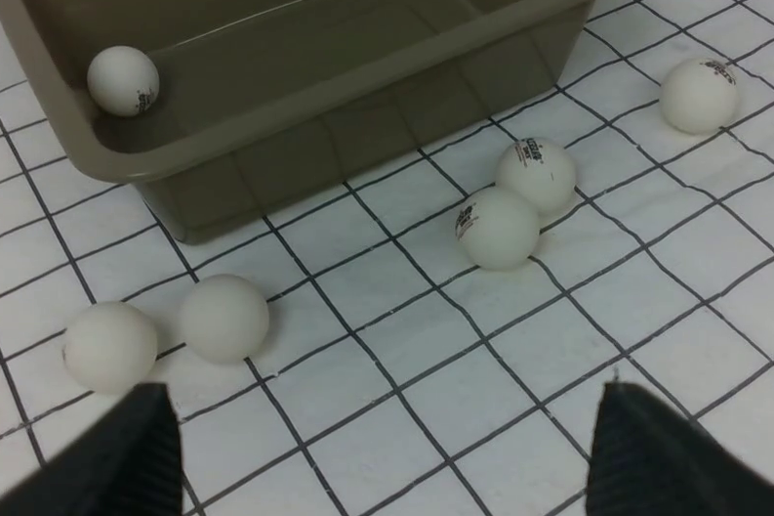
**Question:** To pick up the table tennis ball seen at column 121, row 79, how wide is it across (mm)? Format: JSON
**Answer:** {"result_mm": 40}

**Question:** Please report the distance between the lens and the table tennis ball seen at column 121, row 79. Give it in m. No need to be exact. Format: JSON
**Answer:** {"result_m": 0.49}

